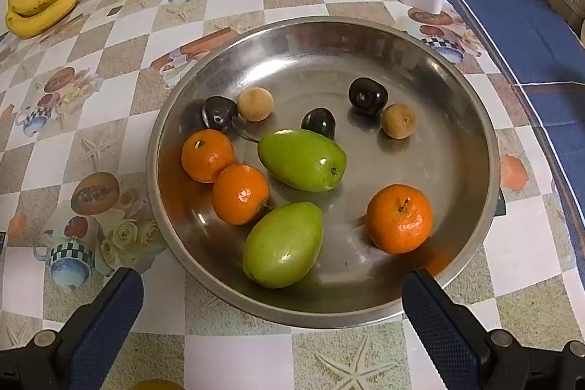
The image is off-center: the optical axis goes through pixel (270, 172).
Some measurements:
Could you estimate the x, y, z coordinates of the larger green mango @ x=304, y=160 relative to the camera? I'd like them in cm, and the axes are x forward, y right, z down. (18.6, 2.0, -1.2)
